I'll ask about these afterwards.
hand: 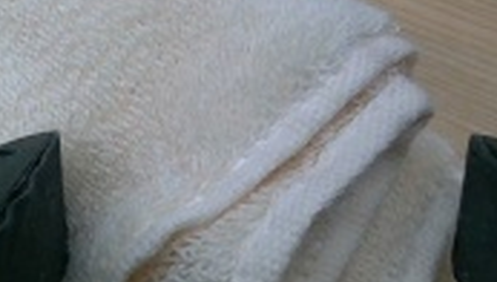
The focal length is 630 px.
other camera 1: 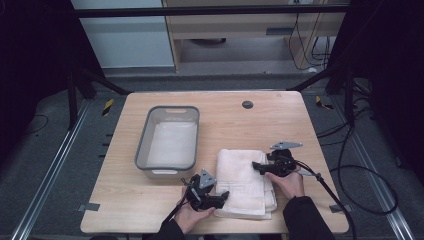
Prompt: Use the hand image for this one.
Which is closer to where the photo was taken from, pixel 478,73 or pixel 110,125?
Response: pixel 110,125

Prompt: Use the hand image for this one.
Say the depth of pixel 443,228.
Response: approx. 93 millimeters

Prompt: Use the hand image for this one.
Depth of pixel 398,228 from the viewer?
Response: approx. 100 millimeters

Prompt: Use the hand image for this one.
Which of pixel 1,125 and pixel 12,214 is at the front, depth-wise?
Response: pixel 12,214

